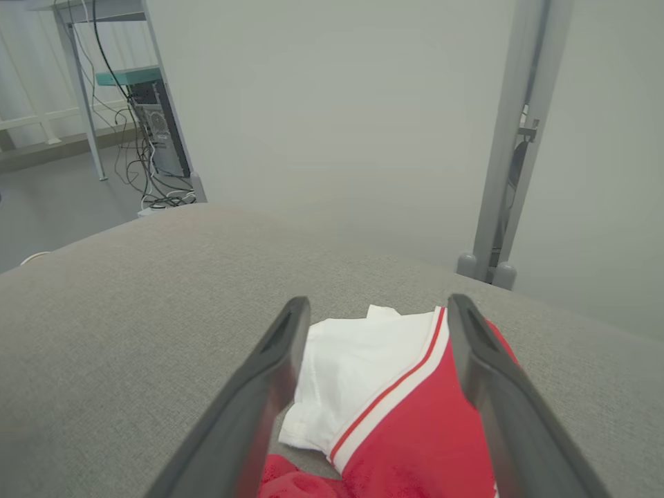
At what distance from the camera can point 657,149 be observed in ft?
1.353

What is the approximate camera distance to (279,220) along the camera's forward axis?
57.8cm

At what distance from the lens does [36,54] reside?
237.7 centimetres

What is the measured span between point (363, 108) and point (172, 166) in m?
1.548

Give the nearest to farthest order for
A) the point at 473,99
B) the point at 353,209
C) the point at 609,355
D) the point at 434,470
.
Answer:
1. the point at 434,470
2. the point at 609,355
3. the point at 473,99
4. the point at 353,209

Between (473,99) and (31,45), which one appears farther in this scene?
(31,45)

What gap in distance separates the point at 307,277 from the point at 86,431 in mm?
233

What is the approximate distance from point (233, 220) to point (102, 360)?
0.987 ft

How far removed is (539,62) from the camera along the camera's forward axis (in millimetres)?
472

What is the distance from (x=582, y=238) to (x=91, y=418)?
0.662 m

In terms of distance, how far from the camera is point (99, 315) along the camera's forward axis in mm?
371

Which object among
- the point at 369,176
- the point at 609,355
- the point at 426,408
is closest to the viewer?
the point at 426,408

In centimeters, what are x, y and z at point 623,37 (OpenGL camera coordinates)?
(36.5, 27.0, -39.7)

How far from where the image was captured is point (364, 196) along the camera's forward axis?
78.1 centimetres

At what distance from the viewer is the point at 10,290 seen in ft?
1.450

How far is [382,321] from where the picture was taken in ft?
0.908

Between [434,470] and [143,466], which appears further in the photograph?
[143,466]

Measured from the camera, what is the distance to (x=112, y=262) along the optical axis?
1.538ft

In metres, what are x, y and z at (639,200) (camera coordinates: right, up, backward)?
(0.446, 0.074, -0.447)

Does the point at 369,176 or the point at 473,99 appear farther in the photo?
the point at 369,176

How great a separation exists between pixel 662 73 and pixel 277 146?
0.750 m

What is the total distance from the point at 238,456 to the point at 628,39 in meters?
0.594

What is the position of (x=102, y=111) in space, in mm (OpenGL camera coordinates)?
(-1637, 984, -2704)
